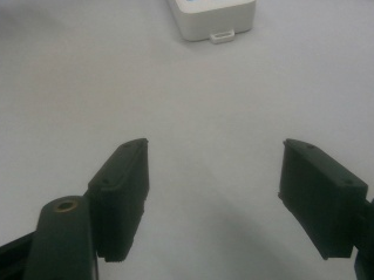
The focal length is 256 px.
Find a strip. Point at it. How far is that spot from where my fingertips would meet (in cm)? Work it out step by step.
Where the fingertips would meet: pixel (213, 154), depth: about 11.2 cm
Strip: pixel (212, 17), depth: about 21.8 cm
Forward = object depth - fingertip depth = 21.8 - 11.2 = 10.6 cm
Right of the fingertips: about 0.8 cm
Down from the fingertips: about -11.2 cm
Straight-line distance = sqrt(forward^2 + right^2 + down^2) = sqrt(10.6^2 + 0.8^2 + (-11.2)^2) = 15.4 cm
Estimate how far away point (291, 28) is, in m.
0.24
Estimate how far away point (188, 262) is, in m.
0.12
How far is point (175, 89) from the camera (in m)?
0.20
